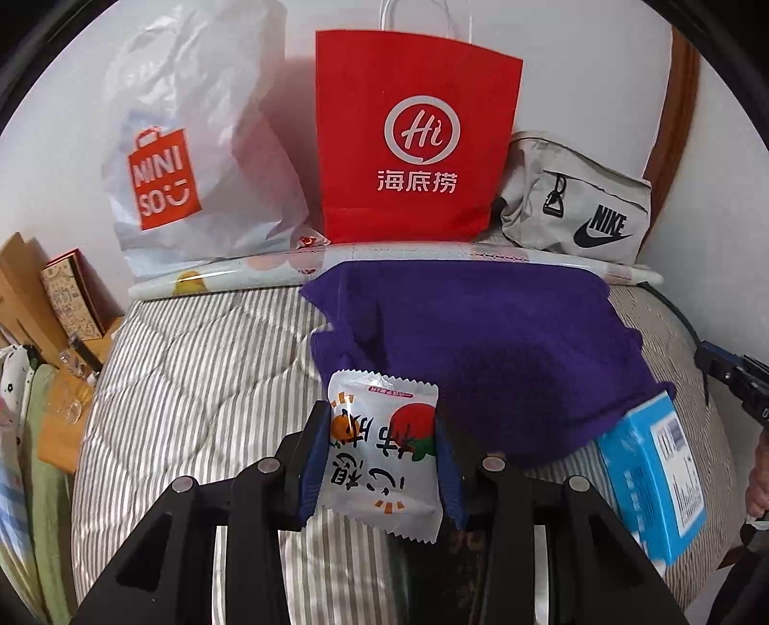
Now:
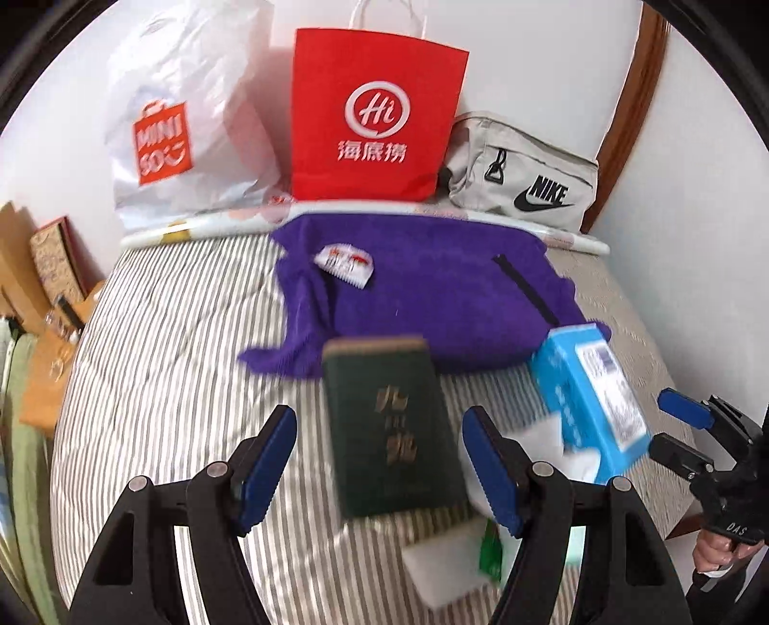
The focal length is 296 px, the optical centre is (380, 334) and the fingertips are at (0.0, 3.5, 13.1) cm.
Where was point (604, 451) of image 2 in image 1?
[665, 537]
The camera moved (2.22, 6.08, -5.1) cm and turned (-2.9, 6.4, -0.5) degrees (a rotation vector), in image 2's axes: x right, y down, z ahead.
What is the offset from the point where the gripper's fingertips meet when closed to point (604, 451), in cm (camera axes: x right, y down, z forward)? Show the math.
Match in image 1: (665, 537)
Lens distortion: too large to triangulate
Depth ≈ 18.7 cm
Right of the camera ≈ 19.6 cm
Down from the camera ≈ 10.2 cm
From the fingertips = (right, down, depth) − fingertips = (19.6, 10.2, 18.7) − (0.0, 3.5, 13.1) = (19.6, 6.7, 5.6) cm
Between the fingers? no
